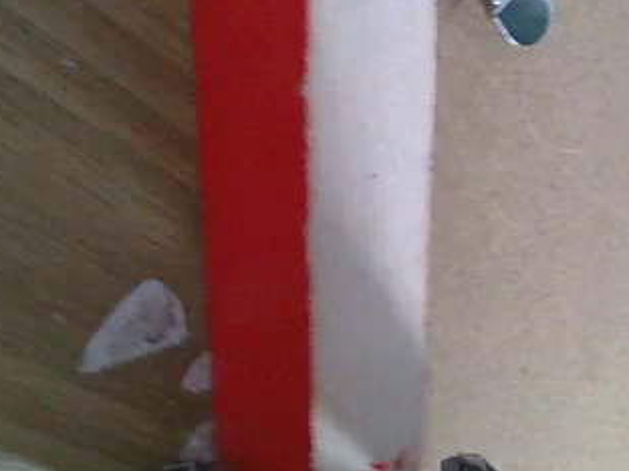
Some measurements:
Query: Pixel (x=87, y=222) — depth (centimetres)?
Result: 8
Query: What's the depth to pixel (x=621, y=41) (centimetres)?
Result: 11
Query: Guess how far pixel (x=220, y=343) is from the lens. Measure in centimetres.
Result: 9
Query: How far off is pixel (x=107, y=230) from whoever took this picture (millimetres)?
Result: 81
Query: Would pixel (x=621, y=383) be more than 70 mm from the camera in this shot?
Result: Yes.
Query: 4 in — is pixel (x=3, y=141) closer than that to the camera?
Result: Yes.
